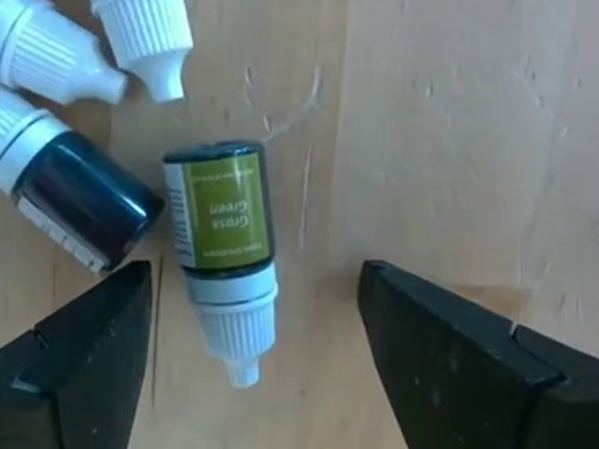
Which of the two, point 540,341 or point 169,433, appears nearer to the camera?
point 540,341

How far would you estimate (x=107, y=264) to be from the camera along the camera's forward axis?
0.312ft

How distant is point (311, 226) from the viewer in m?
0.111

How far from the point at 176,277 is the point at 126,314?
0.032 m

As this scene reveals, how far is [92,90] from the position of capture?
91 millimetres

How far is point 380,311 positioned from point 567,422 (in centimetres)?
4.5

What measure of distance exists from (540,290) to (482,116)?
1.52 inches

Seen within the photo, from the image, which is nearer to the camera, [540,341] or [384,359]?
[540,341]

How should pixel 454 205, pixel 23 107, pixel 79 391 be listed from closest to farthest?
pixel 79 391, pixel 23 107, pixel 454 205

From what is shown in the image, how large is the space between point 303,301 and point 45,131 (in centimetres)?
6.3

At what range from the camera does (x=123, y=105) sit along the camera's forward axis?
10.3cm

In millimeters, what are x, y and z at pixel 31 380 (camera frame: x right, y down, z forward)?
(-31, 18, 57)

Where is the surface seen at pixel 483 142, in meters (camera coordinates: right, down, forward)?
(0.036, -0.016, 0.110)

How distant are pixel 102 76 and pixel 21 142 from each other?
0.75 inches

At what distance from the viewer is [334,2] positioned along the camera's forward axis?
0.102 m

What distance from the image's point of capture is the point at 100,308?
0.078 metres

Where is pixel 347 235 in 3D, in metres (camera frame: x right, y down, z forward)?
(0.009, 0.002, 0.112)

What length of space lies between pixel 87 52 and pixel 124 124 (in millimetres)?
19

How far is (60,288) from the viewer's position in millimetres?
110

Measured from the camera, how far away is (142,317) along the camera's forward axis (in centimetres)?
9.0

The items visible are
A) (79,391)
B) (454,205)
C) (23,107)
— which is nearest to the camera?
(79,391)

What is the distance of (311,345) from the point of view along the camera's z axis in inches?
4.60
